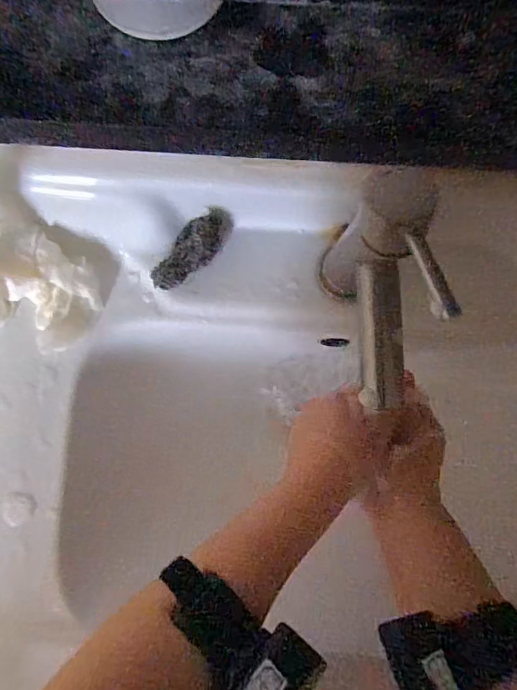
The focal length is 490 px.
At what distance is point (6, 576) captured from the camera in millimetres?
420

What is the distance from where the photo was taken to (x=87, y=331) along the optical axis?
0.442m

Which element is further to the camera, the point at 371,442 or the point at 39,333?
the point at 39,333

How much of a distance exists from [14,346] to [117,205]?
16.0 centimetres

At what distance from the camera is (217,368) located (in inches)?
20.51

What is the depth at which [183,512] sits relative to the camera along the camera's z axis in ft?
1.668

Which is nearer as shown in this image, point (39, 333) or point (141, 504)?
point (39, 333)

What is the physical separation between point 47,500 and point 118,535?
7.8 cm

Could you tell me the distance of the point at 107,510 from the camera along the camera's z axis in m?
0.469

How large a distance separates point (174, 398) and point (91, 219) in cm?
19.6

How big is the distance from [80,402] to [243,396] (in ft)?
0.563

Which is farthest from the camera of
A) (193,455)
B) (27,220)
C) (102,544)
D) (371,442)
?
(193,455)

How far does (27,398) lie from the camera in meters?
0.441

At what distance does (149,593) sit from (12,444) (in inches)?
8.38

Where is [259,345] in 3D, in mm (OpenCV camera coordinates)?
(1, 1, 527)

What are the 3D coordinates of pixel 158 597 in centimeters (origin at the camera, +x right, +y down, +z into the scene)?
(-6.2, 15.7, 30.4)

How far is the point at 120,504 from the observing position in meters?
0.477

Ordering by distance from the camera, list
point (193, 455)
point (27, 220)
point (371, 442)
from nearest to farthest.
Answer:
point (371, 442), point (27, 220), point (193, 455)

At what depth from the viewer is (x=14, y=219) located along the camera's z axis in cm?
40.1

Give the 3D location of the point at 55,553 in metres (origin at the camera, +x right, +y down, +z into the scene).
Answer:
(-0.182, 0.187, 0.435)

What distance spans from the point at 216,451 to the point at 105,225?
10.25 inches

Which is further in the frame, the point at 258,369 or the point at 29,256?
the point at 258,369

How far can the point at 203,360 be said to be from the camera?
1.685 feet
